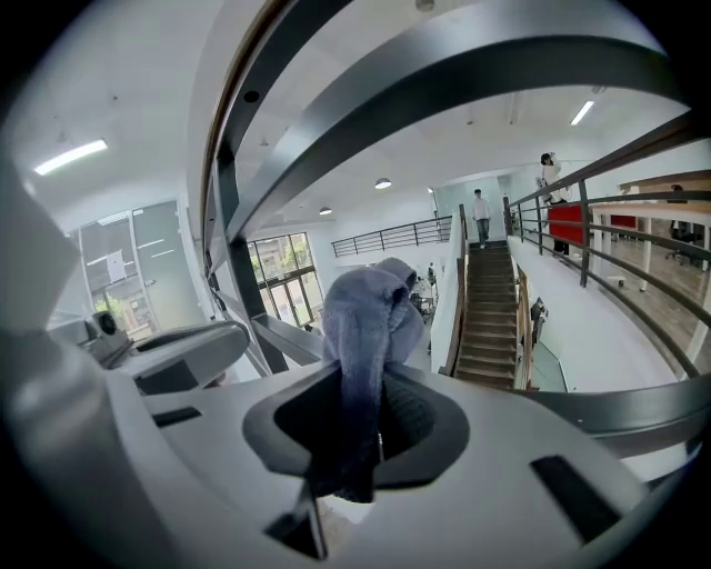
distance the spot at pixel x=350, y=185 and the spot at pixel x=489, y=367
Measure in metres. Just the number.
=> 7.830
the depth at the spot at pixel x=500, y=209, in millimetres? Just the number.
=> 4985
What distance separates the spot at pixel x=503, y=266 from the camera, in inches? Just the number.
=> 144.6
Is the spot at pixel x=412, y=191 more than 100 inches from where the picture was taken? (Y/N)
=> Y
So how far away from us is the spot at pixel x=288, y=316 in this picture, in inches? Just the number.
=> 290.0
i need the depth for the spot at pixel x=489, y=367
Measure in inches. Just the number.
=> 103.6
